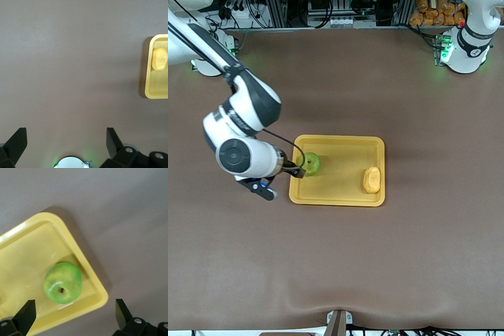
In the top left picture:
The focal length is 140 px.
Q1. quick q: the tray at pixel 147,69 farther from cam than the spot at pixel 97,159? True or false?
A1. false

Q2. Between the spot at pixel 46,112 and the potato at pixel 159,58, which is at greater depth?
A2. Given the spot at pixel 46,112 and the potato at pixel 159,58, the farther one from the lens is the spot at pixel 46,112.

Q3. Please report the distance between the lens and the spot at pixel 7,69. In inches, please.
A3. The distance from the camera to the spot at pixel 7,69 is 22.4 in.

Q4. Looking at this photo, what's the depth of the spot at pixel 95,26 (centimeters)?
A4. The spot at pixel 95,26 has a depth from the camera of 54.0 cm.

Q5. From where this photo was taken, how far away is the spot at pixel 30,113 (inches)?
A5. The estimated depth of the spot at pixel 30,113 from the camera is 24.4 in.

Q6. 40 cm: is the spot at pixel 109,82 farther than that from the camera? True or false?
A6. true

